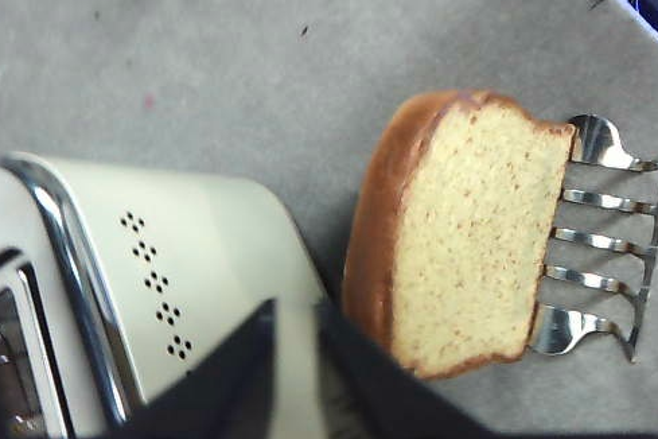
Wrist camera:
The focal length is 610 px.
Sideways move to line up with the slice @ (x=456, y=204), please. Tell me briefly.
Close to 5.8 cm to the right.
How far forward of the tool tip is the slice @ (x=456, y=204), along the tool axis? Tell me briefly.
Approx. 9.0 cm.
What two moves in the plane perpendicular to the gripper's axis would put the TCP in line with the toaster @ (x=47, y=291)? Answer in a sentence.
You'd move 8.8 cm to the left and 3.7 cm down.
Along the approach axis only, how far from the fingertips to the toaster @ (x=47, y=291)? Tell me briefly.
7.8 cm along the approach axis.
